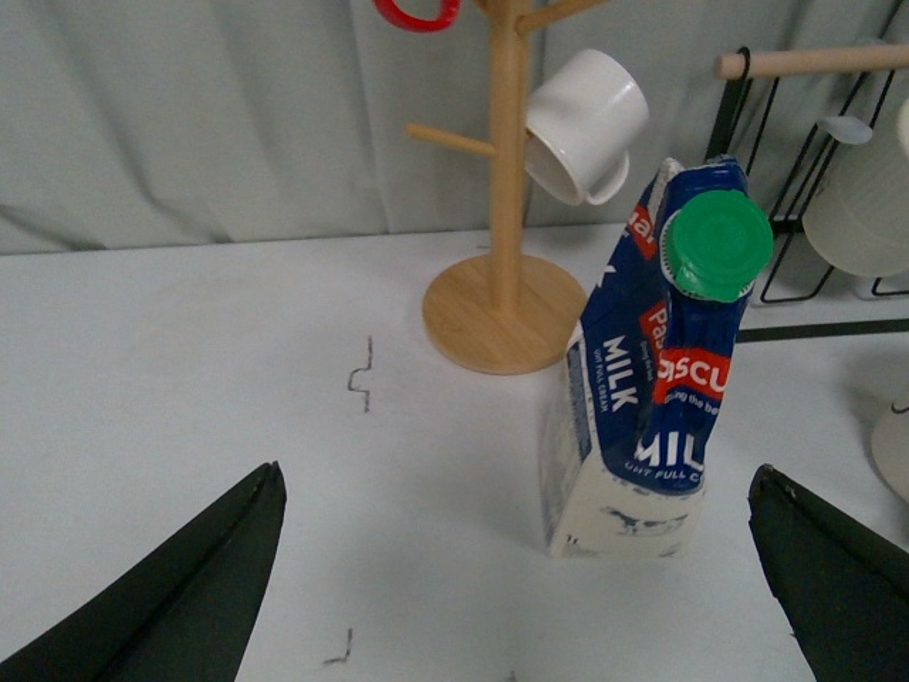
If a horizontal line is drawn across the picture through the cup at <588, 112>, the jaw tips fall below it.
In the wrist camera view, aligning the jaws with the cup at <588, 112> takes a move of 6.8 centimeters right and 2.5 centimeters up.
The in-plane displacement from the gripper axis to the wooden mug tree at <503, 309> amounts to 2.7 centimeters right and 11.3 centimeters down.
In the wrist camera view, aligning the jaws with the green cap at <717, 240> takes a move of 6.7 centimeters right and 1.5 centimeters up.
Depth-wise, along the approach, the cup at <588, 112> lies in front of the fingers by 27.0 centimeters.
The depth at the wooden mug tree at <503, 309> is 41.5 centimeters.
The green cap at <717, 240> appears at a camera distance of 16.3 centimeters.
